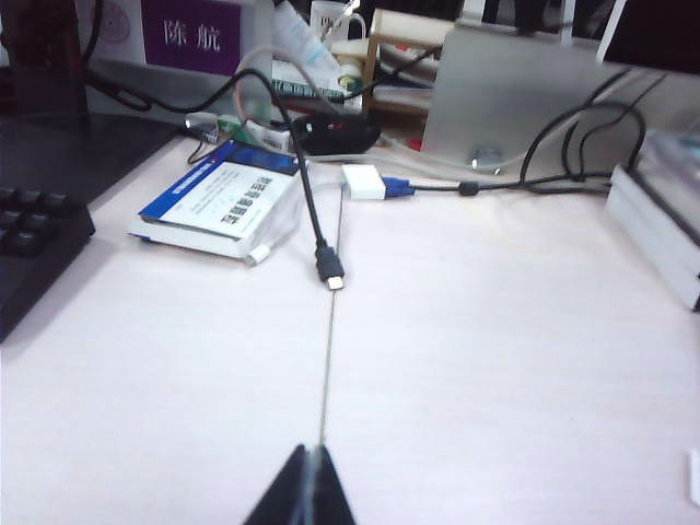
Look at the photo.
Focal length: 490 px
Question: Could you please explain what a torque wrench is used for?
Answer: A torque wrench is used to tighten a bolt or nut to a specific torque.

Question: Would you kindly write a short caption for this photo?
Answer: A black cable hangs over a pale desk with more cables and office clutter along the back.

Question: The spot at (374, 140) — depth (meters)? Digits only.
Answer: 0.633

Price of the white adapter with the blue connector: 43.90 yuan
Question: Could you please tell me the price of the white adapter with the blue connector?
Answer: The white adapter with the blue connector is listed at 43.90 yuan.

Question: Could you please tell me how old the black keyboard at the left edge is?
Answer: I'm sorry, but the keyboard's age can't be told from this photo.

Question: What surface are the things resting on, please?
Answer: A pale desktop

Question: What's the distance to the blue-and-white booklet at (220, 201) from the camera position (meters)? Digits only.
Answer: 0.452

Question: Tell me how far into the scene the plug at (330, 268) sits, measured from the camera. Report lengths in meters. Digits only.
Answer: 0.405

